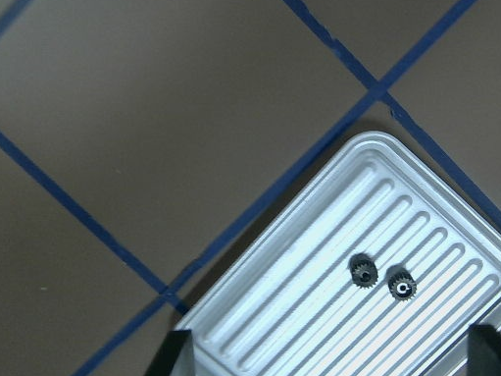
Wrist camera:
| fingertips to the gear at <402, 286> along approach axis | 21 centimeters |
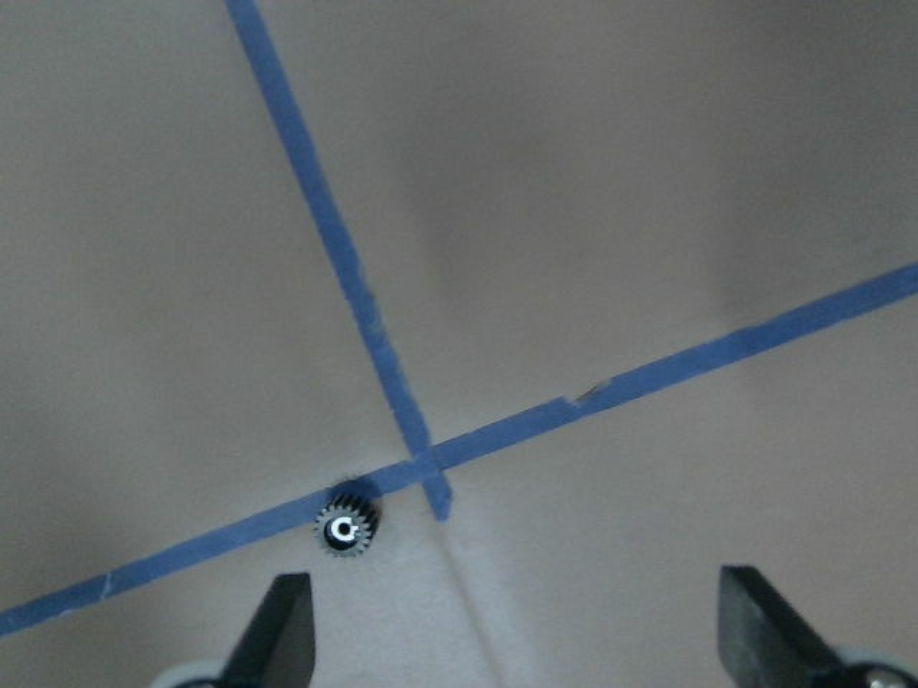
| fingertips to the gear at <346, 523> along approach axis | 11 centimeters |
